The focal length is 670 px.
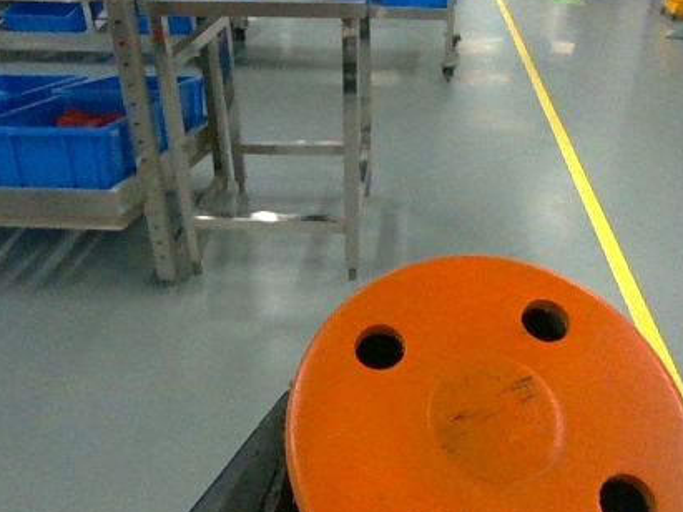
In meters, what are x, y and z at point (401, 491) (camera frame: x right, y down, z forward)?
(0.006, 0.024, 0.067)

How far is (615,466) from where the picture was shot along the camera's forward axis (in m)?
0.07

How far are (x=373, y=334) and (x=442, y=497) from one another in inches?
0.75

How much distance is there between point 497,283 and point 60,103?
7.238 feet

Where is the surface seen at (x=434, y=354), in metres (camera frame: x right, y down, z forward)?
(0.010, 0.011, 0.073)

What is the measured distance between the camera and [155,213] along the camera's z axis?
182.1 cm

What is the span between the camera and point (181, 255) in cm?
200.7

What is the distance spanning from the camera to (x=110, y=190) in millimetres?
1665

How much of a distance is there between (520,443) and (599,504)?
1.0cm

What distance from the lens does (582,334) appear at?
0.07 metres

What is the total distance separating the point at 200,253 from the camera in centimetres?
199.8

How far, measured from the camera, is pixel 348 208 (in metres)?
1.84

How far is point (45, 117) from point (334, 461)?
213.6 cm

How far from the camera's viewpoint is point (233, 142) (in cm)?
238.9

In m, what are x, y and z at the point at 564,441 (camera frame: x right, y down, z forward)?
(0.023, 0.019, 0.068)

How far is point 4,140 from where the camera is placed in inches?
65.08
